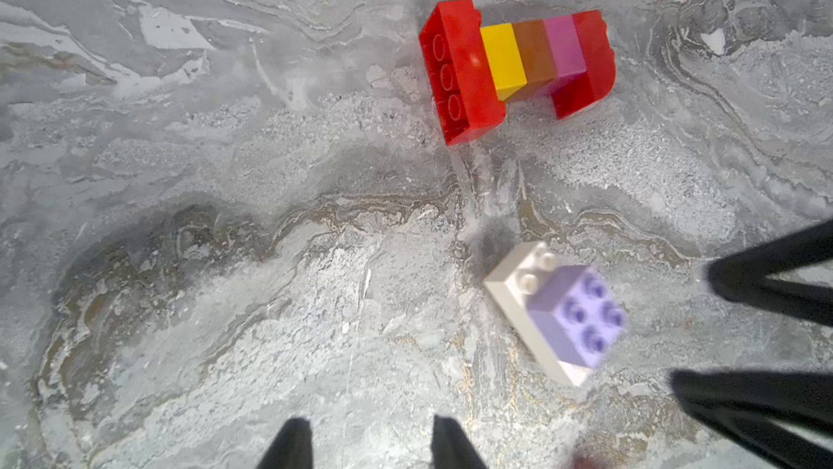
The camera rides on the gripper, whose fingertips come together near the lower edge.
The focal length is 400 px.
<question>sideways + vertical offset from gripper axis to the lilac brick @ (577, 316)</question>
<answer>9.6 cm to the right, then 3.5 cm down</answer>
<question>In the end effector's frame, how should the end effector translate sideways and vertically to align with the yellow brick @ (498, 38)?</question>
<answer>6.5 cm to the right, then 7.3 cm up</answer>
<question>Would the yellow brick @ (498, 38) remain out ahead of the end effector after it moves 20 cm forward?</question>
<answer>no</answer>
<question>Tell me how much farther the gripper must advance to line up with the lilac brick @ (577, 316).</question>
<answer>8.4 cm</answer>
